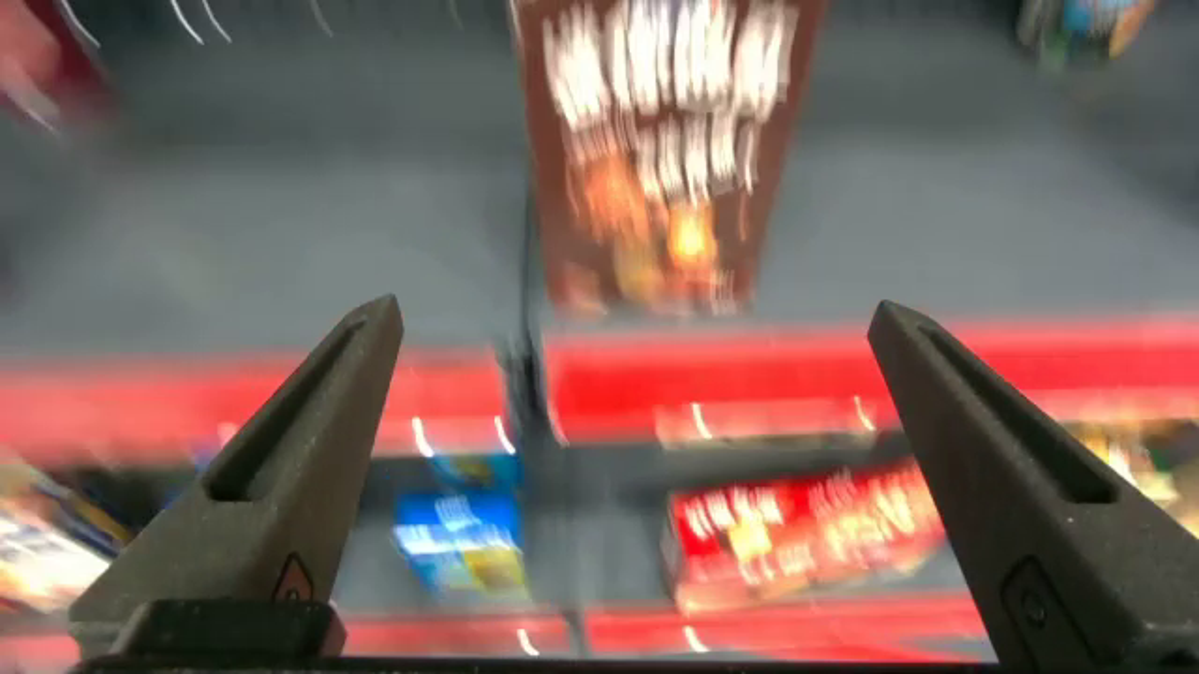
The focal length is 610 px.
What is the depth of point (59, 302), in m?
0.297
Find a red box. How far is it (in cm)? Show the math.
Pixel: (763, 540)
Edge pixels: (793, 480), (811, 584)
Apparent size = √((811 - 793)² + (584 - 480)²) = 106 px
Actual size ≈ 9.7 cm
Depth = focal length × actual size / apparent size = 610 × 9.7 / 106 = 55.8 cm
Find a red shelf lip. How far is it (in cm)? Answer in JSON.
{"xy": [1093, 367], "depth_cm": 26.9}
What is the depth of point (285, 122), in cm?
39.4
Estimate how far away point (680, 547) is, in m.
0.514
